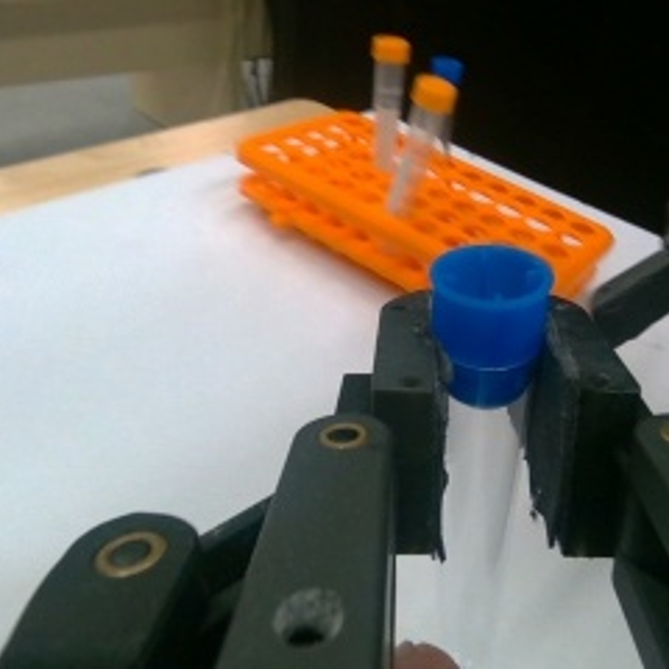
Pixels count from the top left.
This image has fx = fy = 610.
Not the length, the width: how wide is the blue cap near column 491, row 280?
about 1.8 centimeters
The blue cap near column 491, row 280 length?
about 2.8 centimeters
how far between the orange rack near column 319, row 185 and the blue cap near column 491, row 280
about 30.1 centimeters
